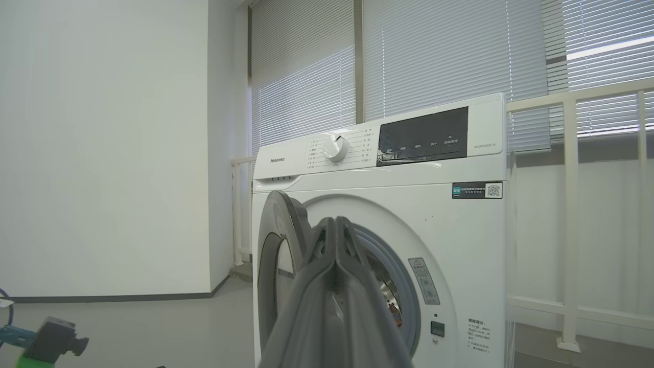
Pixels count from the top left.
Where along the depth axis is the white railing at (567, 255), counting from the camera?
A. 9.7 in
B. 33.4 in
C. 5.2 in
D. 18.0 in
B. 33.4 in
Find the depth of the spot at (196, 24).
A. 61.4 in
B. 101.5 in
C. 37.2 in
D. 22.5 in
A. 61.4 in
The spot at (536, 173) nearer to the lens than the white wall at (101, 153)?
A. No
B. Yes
B. Yes
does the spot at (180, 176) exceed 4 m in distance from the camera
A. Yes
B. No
B. No
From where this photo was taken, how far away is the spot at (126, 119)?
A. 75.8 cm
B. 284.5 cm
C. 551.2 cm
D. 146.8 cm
D. 146.8 cm
